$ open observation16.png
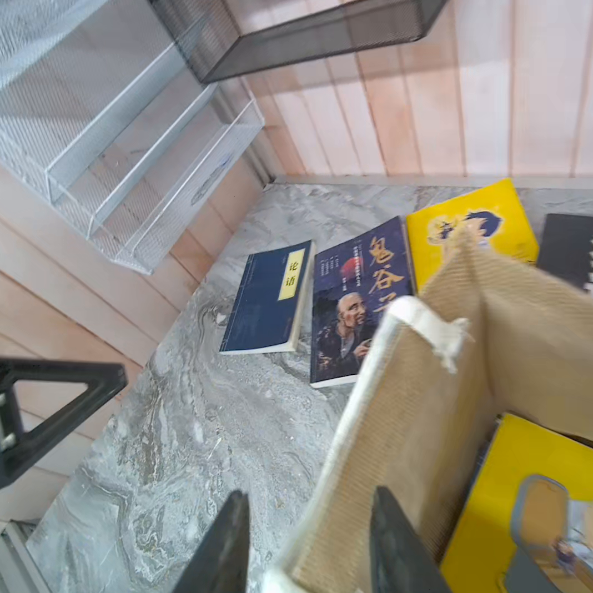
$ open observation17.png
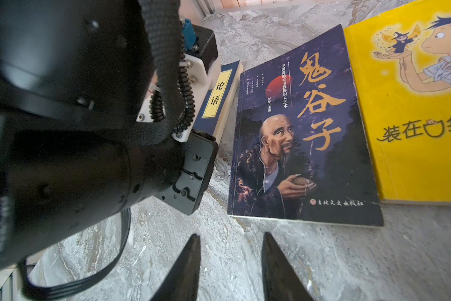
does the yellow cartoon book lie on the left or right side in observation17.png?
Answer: Right
